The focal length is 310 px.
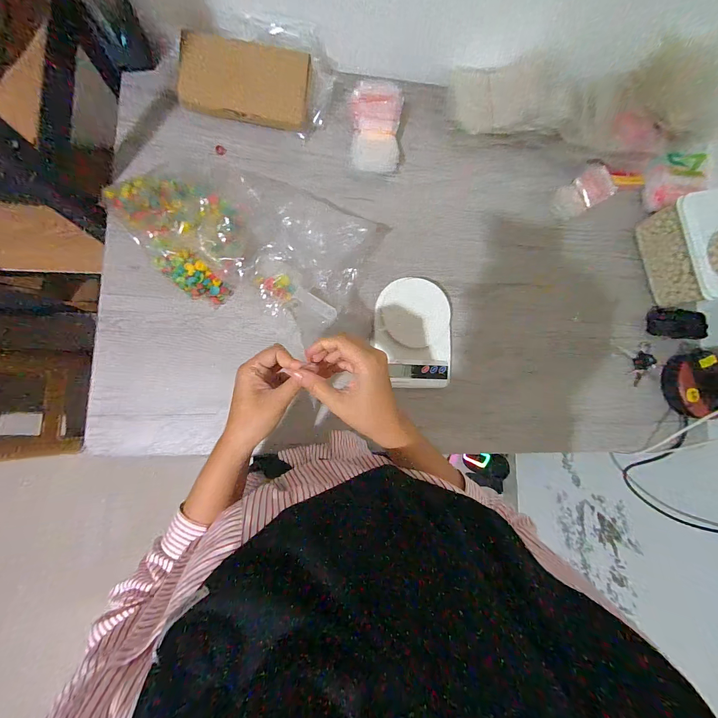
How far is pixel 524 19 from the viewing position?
0.49 m

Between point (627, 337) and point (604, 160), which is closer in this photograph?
point (604, 160)

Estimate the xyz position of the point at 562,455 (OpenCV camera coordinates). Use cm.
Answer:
(63.0, 29.8, 97.2)

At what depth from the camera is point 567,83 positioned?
52.6cm

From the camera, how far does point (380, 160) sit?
548 mm

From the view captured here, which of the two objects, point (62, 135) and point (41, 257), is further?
point (41, 257)

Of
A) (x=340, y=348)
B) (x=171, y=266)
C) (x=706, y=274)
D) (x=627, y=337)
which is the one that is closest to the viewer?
(x=340, y=348)

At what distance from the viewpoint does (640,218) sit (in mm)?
562

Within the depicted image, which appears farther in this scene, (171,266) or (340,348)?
(171,266)

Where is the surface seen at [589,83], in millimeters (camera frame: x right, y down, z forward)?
(377, -450, 514)

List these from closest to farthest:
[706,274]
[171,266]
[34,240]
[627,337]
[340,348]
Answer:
[340,348] → [171,266] → [706,274] → [627,337] → [34,240]

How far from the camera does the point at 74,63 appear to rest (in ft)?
1.51

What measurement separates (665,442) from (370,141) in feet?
2.49

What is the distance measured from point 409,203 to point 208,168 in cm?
33.2

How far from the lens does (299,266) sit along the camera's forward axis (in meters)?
0.50

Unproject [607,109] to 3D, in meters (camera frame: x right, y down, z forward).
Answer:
(0.409, -0.412, 0.518)

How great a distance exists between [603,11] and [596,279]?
404 mm

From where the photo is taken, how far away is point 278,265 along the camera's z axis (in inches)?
19.43

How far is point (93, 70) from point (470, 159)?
2.013 feet

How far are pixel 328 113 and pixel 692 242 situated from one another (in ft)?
2.15

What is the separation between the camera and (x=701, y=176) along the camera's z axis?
1.745 feet

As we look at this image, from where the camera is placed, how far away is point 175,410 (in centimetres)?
49.8

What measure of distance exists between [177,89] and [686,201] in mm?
879
